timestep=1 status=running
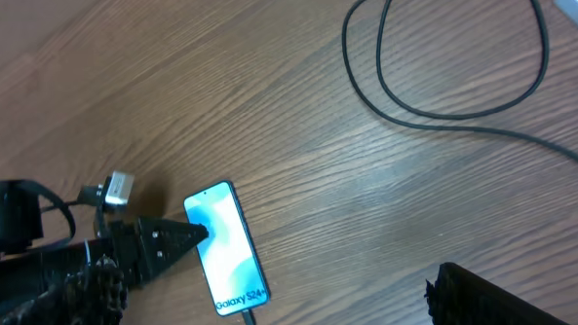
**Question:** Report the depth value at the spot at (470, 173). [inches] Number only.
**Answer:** 13.1

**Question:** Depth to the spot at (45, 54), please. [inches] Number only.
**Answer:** 20.9

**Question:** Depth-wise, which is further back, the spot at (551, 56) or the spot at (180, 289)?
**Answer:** spot at (180, 289)

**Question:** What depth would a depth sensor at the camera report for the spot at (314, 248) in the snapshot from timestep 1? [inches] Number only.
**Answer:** 14.7

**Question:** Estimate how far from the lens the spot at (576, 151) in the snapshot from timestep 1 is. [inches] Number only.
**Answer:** 12.1

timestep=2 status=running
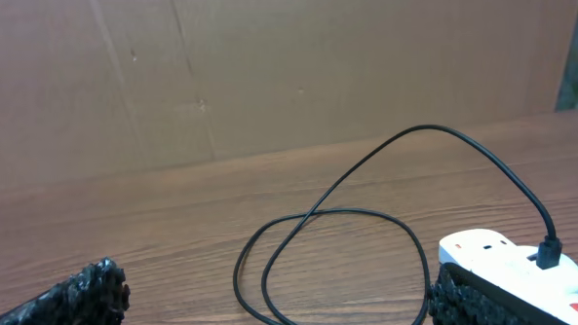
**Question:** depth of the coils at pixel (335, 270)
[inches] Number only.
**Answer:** 13.1

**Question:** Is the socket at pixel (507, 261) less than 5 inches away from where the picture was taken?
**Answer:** no

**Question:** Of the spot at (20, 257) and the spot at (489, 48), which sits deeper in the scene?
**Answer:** spot at (489, 48)

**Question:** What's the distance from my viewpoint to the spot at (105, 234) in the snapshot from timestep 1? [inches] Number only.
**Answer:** 13.0

